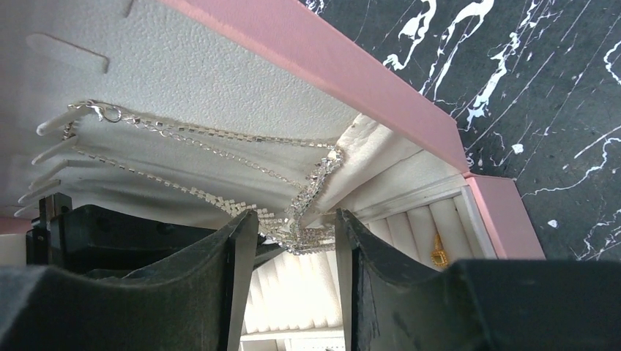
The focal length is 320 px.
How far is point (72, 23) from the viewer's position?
0.286 feet

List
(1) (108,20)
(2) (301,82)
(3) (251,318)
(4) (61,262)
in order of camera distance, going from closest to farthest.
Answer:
(1) (108,20)
(2) (301,82)
(4) (61,262)
(3) (251,318)

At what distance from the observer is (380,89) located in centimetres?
10.9

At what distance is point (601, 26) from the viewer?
172 mm

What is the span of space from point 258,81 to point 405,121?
0.054 metres

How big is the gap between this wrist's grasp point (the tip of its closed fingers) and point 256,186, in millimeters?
39

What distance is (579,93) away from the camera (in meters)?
0.177

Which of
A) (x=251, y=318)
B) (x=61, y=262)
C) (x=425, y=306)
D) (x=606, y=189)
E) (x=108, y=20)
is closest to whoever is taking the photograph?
(x=425, y=306)

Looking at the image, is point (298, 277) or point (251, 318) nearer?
point (298, 277)

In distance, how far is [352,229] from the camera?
11.0 cm

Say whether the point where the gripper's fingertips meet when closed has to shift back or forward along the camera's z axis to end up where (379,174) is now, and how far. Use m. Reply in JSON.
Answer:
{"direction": "forward", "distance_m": 0.024}

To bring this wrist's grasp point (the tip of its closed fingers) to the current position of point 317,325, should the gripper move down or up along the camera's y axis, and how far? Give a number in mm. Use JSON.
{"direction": "down", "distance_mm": 83}

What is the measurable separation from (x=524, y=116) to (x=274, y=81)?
16.8 cm

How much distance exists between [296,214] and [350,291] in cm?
8.1

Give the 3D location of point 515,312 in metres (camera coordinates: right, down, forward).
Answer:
(0.020, 0.013, 0.030)

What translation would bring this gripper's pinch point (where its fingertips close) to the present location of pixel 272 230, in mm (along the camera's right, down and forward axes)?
(-13, 10, 22)

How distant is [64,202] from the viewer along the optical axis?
0.156 m

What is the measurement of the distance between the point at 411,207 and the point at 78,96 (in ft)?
0.506

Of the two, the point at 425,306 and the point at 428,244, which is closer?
the point at 425,306

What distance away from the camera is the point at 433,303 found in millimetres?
43

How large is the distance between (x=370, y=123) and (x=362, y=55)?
0.103 feet

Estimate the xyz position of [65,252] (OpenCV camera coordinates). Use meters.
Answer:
(-0.108, 0.032, 0.138)

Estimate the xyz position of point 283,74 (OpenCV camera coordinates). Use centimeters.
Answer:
(-0.9, -3.6, 11.0)

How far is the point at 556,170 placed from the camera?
184mm

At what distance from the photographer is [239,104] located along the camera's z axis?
12.2 centimetres

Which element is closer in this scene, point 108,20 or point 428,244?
point 108,20

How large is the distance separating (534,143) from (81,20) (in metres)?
0.227
